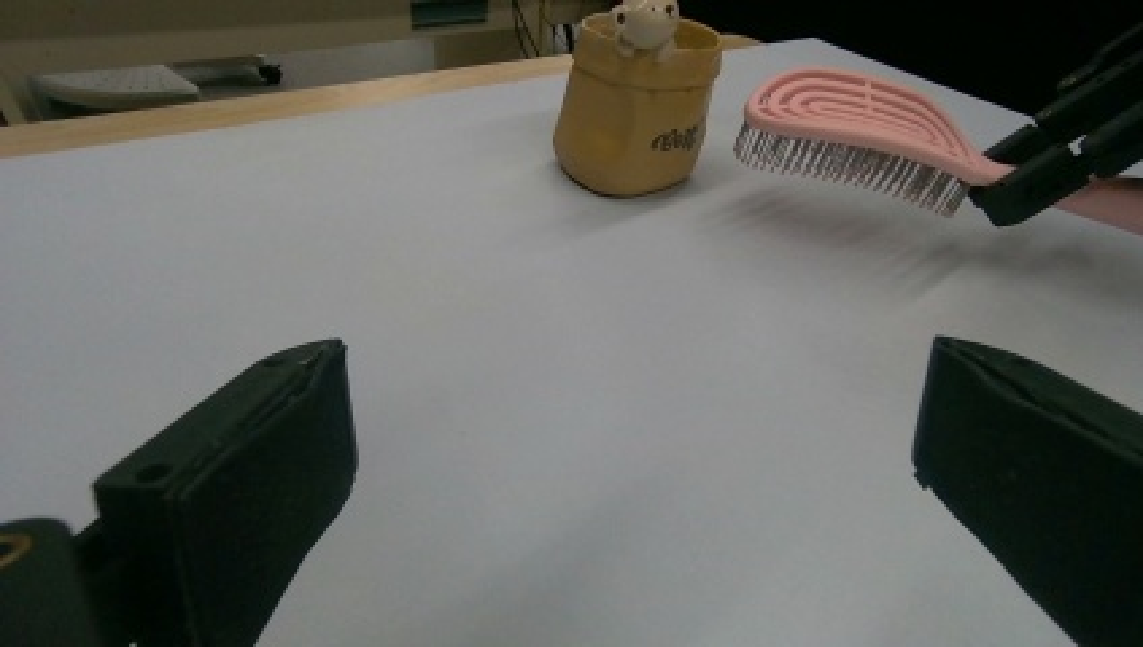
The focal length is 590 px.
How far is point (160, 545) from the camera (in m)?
0.055
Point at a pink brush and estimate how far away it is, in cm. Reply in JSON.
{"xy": [839, 128], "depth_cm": 27.1}
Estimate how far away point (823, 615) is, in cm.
15.7
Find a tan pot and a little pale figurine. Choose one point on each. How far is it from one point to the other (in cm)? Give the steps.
Tan pot: at (637, 101), depth ≈ 28.6 cm
Little pale figurine: at (648, 39), depth ≈ 26.3 cm
Difference across the image ≈ 1.9 cm
Depth difference = 28.6 − 26.3 = 2.3 cm
Straight-line distance = √(difference across the image² + depth difference²) = √(1.9² + 2.3²) = 3.0 cm
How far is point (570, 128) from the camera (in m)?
0.312
